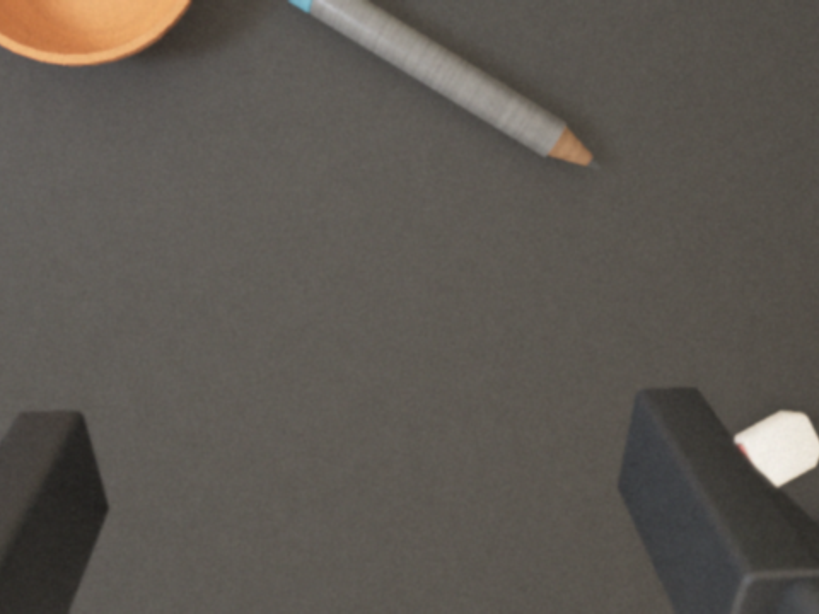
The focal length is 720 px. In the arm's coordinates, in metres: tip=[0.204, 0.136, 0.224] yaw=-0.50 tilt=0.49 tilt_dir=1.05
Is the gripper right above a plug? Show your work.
Plug: at (782, 446)
Going straight down, the gripper lands at: (357, 354)
Offset right in the image: about 0.171 m
Offset up in the image: about -0.042 m
Image right, in the arm's axes = (cos(yaw), sin(yaw)) = (cos(-0.50), sin(-0.50)) = (0.878, -0.479)
Image up, in the arm's axes = (-sin(yaw), cos(yaw)) = (0.479, 0.878)
Move = offset right * image right + offset up * image up = 0.171 * (0.878, -0.479) + (-0.042) * (0.479, 0.878) = (0.130, -0.119) m
Target = tip + move = (0.204, 0.136) + (0.130, -0.119) = (0.334, 0.017) m
Length of the move = sqrt(0.130^2 + (-0.119)^2) = 0.176 m
Lined up (within 0.02 m)? 0.176 >= 0.02, so no
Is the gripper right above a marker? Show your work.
Marker: at (451, 77)
Going straight down, the gripper lands at: (357, 354)
Offset right in the image: about 0.039 m
Offset up in the image: about 0.107 m
Image right, in the arm's axes = (cos(yaw), sin(yaw)) = (cos(-0.50), sin(-0.50)) = (0.878, -0.479)
Image up, in the arm's axes = (-sin(yaw), cos(yaw)) = (0.479, 0.878)
Move = offset right * image right + offset up * image up = 0.039 * (0.878, -0.479) + 0.107 * (0.479, 0.878) = (0.085, 0.075) m
Target = tip + move = (0.204, 0.136) + (0.085, 0.075) = (0.289, 0.211) m
Length of the move = sqrt(0.085^2 + 0.075^2) = 0.113 m
Lined up (within 0.02 m)? 0.113 >= 0.02, so no
